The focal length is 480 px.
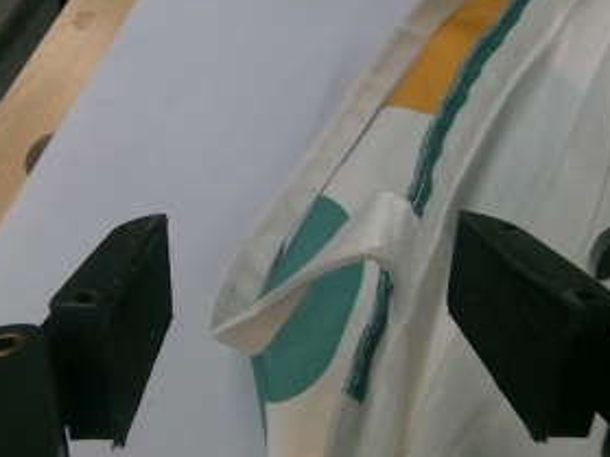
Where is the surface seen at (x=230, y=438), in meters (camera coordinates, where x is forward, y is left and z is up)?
(0.282, 0.045, -0.125)

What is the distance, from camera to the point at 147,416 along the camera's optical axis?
29.0cm

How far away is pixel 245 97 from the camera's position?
0.371 metres

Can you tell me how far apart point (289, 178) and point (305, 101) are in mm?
68

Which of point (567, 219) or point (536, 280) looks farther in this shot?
point (567, 219)

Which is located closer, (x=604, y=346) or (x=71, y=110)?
(x=604, y=346)

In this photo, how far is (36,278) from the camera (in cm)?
32.9

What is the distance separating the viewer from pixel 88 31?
440 mm

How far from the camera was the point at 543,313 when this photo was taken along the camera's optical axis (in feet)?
0.249

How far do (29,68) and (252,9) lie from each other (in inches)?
8.79

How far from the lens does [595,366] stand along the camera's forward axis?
7.2 centimetres

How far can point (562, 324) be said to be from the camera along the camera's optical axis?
0.236ft

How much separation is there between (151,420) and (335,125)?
0.234 m

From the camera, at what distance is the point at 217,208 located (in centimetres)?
33.7

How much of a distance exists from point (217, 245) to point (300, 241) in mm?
87

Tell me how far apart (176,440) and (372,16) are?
34.6 centimetres

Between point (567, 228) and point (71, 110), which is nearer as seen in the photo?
point (567, 228)

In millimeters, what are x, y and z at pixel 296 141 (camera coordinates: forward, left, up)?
(352, 7, 65)

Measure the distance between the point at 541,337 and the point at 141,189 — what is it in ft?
1.046

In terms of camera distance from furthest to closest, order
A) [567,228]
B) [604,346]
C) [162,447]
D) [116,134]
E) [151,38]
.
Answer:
1. [151,38]
2. [116,134]
3. [162,447]
4. [567,228]
5. [604,346]

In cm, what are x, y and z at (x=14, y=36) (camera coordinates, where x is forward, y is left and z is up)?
(126.2, 82.7, 54.7)

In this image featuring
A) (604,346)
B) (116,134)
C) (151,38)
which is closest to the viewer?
(604,346)

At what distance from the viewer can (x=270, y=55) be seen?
0.383m
